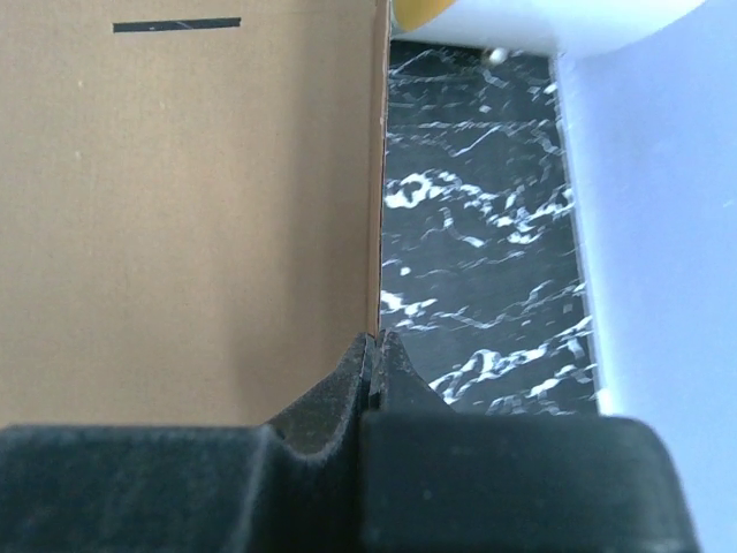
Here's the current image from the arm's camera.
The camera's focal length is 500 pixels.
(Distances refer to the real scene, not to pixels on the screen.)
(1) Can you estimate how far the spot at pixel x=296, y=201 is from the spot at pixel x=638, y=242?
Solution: 364 mm
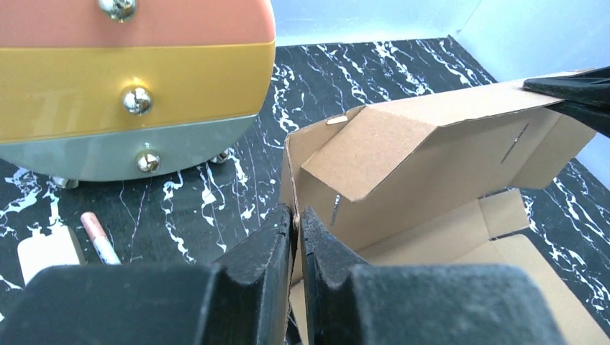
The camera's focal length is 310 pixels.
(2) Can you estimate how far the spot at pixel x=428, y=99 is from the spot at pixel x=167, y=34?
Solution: 177 mm
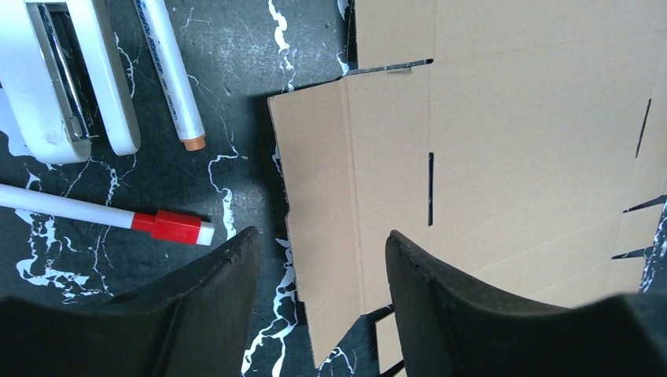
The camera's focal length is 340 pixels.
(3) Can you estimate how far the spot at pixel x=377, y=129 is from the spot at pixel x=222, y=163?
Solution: 100 mm
